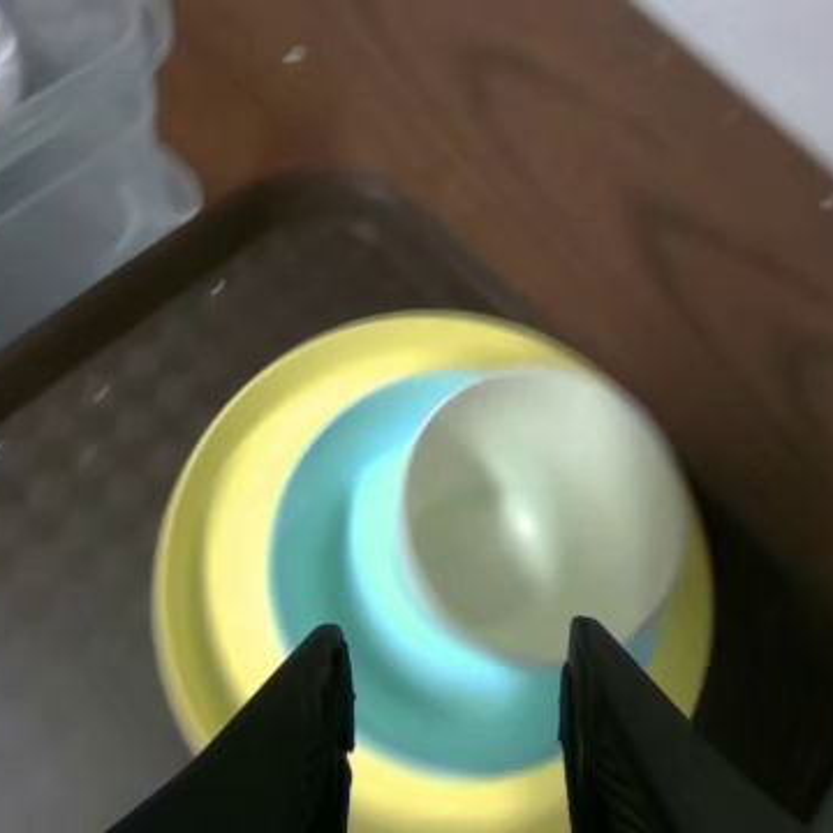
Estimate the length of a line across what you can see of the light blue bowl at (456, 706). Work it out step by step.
Real span ≈ 10.8 cm
Edges: (353, 405), (451, 772)
Span in pixels = √((451 - 353)² + (772 - 405)²) = 380 px
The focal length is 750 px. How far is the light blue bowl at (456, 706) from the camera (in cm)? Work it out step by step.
Depth = focal length · real span / span in pixels = 750 · 10.8 / 380 = 21.3 cm
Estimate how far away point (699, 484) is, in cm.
30.3
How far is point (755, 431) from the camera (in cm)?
31.9
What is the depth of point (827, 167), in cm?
38.1
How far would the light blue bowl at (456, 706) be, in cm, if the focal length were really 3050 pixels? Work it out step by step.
Depth = focal length · real span / span in pixels = 3050 · 10.8 / 380 = 86.7 cm
